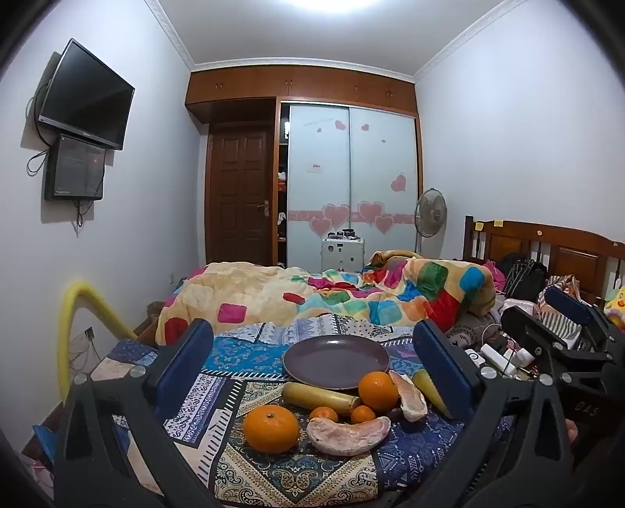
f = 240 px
- camera to the rumpled colourful blanket at [332, 297] distance pls
Give it in millimetres.
- 932 millimetres
- Work out how far the spot at [450, 146] is from the purple plate at [336, 362]. Give it in millimetres.
- 2163 millimetres
- Which one is less deep in the scene, the spot at [516, 220] or the purple plate at [336, 362]?
- the purple plate at [336, 362]
- How much is the distance from the rumpled colourful blanket at [332, 297] to the spot at [329, 368]? Give it in millimetres.
- 537 millimetres
- Which is nearer to the camera, would you say: the spot at [318, 375] or the spot at [456, 363]?
- the spot at [456, 363]
- More than 1000 millimetres between the camera and the spot at [290, 259]? (Y/N)
- Y
- Of the spot at [199, 166] and the spot at [450, 146], which lies nearer to the camera?
- the spot at [450, 146]
- How long would a straight line from the spot at [516, 220] to the spot at [199, 166] be? Give it in millimetres.
- 3273 millimetres
